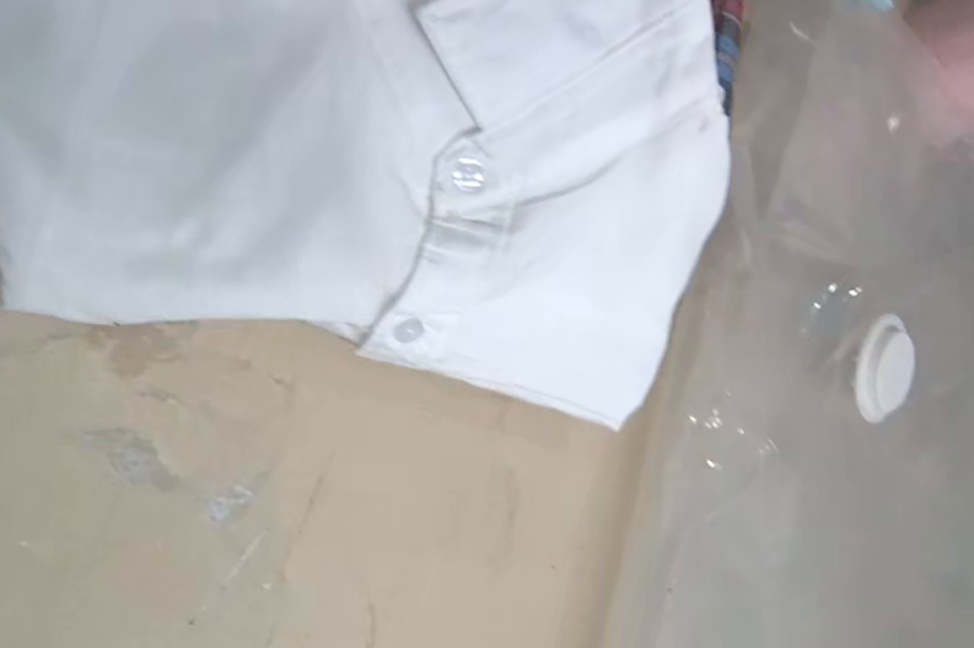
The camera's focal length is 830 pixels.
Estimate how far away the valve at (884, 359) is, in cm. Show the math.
Physical size ≈ 6.0 cm
Endpoints: (879, 423), (889, 314)
Apparent size = sqrt((889 - 879)^2 + (423 - 314)^2) = 109 px
Distance = focal length * physical size / apparent size = 830 * 6.0 / 109 = 45.7 cm
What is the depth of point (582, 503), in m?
0.376
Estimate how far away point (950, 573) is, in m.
0.472
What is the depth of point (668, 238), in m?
0.332
